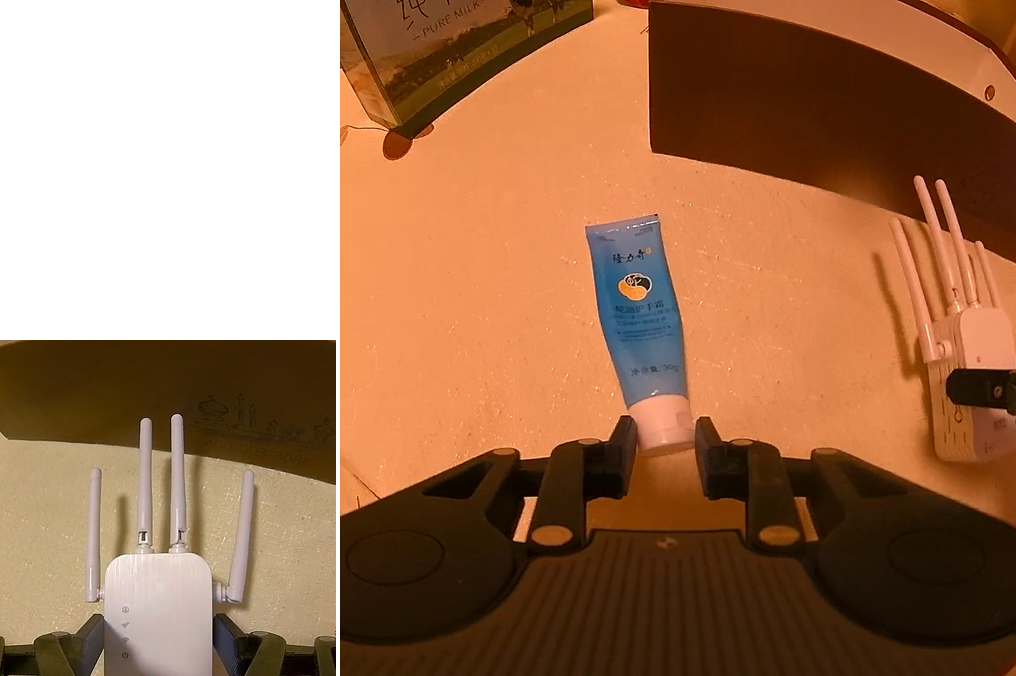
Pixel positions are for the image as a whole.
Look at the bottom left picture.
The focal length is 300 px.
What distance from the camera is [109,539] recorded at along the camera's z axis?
0.717ft

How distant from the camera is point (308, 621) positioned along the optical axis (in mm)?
167

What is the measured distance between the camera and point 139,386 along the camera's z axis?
184 mm

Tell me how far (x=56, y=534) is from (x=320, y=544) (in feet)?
0.643

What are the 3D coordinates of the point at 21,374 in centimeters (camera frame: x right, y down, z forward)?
(-10.6, -10.3, 19.4)

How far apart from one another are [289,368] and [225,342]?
0.035 meters

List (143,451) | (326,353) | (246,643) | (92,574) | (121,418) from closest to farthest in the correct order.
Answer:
1. (246,643)
2. (326,353)
3. (92,574)
4. (143,451)
5. (121,418)

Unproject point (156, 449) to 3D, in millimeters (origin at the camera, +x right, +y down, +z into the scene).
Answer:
(-9, -48, 245)

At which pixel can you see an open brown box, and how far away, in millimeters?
[160, 387], 181 millimeters

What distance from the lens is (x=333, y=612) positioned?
0.543ft

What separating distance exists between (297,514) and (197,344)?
130mm

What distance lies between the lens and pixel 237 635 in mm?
103

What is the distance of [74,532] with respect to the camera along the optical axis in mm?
227

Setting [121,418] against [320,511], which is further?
[121,418]

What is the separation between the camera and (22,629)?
0.198 metres

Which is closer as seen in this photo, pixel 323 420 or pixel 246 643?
pixel 246 643

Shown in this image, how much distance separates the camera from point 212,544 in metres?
0.203

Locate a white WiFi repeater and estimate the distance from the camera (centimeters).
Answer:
[158, 611], 13.0 centimeters

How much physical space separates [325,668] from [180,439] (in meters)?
0.147
